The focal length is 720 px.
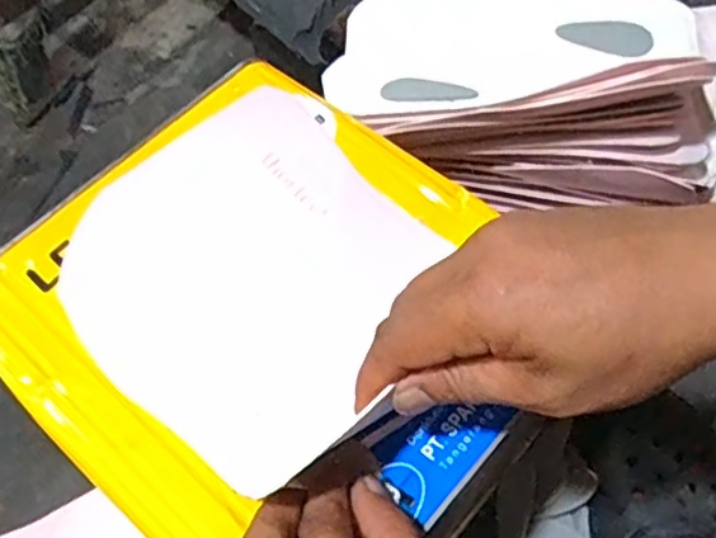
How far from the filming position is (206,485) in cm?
31.7

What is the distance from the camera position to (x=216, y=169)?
40.2 cm

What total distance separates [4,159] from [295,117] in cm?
45.1

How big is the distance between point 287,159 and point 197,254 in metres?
0.074

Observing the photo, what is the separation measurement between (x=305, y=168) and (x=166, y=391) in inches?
5.59

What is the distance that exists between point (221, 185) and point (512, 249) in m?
0.206

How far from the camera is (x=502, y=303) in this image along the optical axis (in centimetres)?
23.2

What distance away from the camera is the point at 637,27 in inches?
21.99

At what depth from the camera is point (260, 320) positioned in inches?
14.27

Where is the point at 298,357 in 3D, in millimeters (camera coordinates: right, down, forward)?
(-29, 43, 349)

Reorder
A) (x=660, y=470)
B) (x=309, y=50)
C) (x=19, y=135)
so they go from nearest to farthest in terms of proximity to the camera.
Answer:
(x=660, y=470), (x=309, y=50), (x=19, y=135)

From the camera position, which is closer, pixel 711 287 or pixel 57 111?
pixel 711 287

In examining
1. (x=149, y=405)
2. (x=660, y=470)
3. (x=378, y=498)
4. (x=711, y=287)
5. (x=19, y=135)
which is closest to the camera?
(x=711, y=287)

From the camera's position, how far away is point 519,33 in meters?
0.578

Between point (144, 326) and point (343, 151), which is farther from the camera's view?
point (343, 151)

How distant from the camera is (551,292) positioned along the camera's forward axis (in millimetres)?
229

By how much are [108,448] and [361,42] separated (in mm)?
401

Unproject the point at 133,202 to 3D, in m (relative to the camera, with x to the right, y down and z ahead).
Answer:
(-0.123, -0.036, 0.394)

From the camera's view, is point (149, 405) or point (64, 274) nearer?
point (149, 405)

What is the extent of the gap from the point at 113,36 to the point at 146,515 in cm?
64.1

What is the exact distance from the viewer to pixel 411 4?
59.4cm

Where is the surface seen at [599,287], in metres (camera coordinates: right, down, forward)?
(0.076, 0.006, 0.227)

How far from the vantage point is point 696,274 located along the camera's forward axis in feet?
0.740
